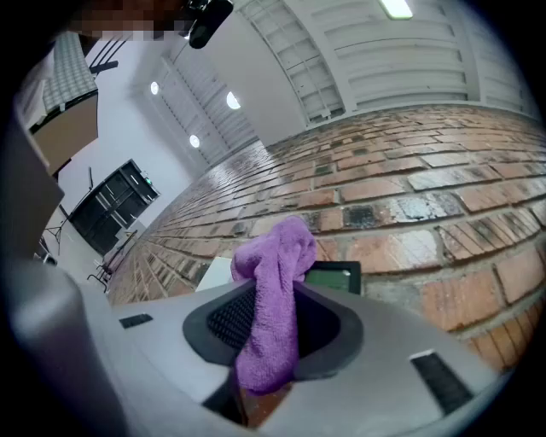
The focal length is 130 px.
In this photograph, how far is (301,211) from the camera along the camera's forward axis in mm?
235

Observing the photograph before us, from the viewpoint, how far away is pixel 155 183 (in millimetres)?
4004

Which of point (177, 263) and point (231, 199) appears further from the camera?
point (231, 199)

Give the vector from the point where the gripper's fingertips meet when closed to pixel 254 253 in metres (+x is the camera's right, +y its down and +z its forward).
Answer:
(-0.010, -0.021, 0.005)

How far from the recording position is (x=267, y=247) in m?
0.116

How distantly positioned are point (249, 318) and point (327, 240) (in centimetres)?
13.2

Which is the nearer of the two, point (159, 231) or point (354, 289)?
point (354, 289)

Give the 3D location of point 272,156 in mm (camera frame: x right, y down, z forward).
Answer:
(-6, -341, 679)

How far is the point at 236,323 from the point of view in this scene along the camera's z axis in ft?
0.220

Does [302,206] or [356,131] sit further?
[356,131]

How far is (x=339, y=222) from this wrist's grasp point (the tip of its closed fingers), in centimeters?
13.2

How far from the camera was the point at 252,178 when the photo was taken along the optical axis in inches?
21.56

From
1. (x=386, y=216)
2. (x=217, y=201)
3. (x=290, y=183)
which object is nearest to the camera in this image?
(x=386, y=216)

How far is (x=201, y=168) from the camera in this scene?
4937 millimetres

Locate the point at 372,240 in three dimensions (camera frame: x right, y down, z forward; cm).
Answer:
(11.8, 2.7, 13.1)

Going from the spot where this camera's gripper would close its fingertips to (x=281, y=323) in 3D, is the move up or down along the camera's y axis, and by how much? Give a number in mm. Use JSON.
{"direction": "down", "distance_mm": 25}

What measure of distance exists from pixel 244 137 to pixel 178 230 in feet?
13.869

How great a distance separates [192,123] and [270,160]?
18.318ft

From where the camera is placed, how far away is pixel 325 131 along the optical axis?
0.594 metres

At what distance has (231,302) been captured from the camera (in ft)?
0.212

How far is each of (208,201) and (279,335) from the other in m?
0.718

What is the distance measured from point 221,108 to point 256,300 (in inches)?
201.73

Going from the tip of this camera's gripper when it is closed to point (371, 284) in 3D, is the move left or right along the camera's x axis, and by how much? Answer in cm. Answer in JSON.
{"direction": "right", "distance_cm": 10.4}

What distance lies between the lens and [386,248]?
0.114 meters

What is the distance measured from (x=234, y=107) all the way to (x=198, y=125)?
177.7 cm

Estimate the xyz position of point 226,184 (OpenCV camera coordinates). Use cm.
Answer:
(-28.1, -19.6, 73.0)

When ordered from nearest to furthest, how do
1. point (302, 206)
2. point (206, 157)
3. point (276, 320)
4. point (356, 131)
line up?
point (276, 320) < point (302, 206) < point (356, 131) < point (206, 157)
